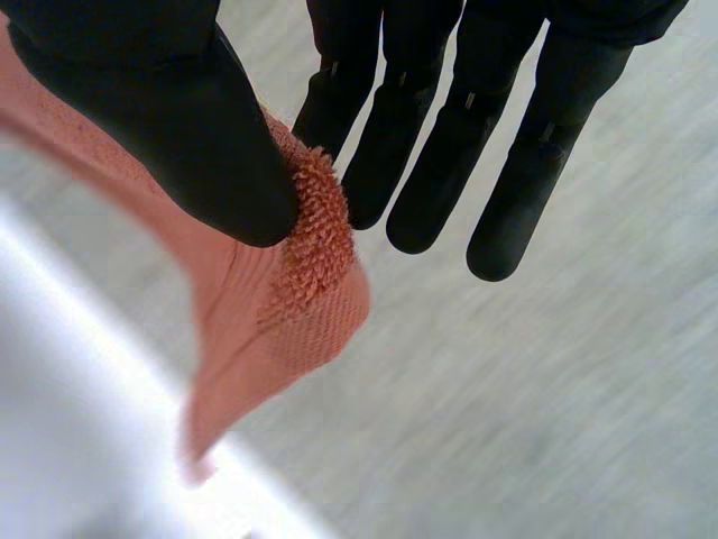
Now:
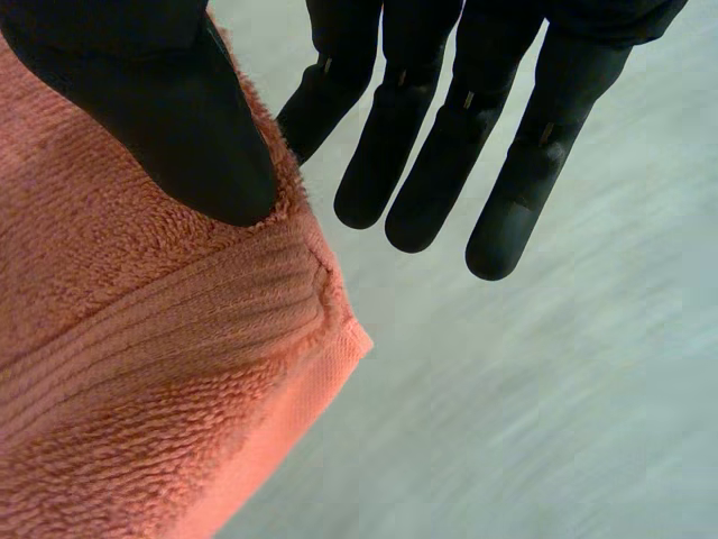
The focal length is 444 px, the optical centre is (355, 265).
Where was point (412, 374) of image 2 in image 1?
[579, 282]
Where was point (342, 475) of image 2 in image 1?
[525, 398]
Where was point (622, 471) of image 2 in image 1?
out of view
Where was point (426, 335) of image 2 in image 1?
[587, 238]
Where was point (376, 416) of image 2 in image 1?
[549, 332]
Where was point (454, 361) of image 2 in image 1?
[624, 259]
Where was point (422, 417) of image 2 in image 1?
[600, 325]
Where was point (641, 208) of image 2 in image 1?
out of view
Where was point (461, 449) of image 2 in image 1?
[652, 353]
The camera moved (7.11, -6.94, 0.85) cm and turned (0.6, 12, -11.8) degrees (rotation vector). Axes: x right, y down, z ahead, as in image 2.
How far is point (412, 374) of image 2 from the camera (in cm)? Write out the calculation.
In image 1: (579, 282)
Lens distortion: small
Without the rotation = (579, 282) rotated by (-0.6, -12, 11.8) degrees = (465, 318)
Parallax in y = 318 - 374 = -56 px
Pixels from centre = 318 - 265 = 53 px
Depth = (focal length × move down - pixels from centre × move ahead) / parallax = (444 × (-6.94) - 53 × 0.85) / (-56) = (-3081.36 - 45.05) / (-56) = -3126.41 / (-56) = 55.8 cm
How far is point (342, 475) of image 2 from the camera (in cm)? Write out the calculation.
In image 1: (525, 398)
Lens distortion: small
Without the rotation = (525, 398) rotated by (-0.6, -12, 11.8) degrees = (397, 418)
Parallax in y = 418 - 475 = -57 px
Pixels from centre = 418 - 265 = 153 px
Depth = (focal length × move down - pixels from centre × move ahead) / parallax = (444 × (-6.94) - 153 × 0.85) / (-57) = (-3081.36 - 130.05) / (-57) = -3211.41 / (-57) = 56.3 cm
